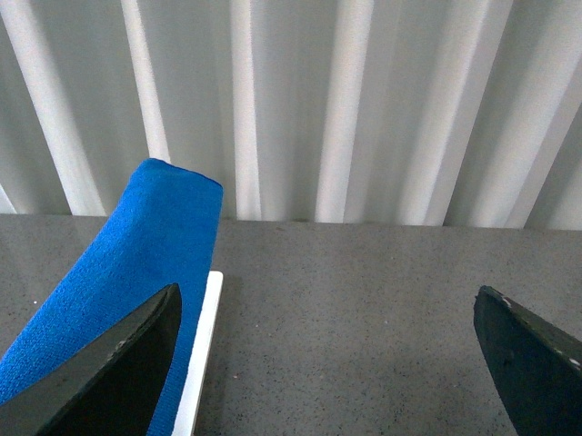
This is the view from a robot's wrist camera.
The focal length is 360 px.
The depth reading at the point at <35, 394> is 6.1 centimetres.
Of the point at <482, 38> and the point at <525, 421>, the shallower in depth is the point at <525, 421>.
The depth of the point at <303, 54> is 53.5 centimetres.
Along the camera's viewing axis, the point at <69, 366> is 6.8 centimetres out.
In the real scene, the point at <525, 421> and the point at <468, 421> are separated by 33.7 centimetres, point to point.
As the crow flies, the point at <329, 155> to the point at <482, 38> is 26.7 centimetres.
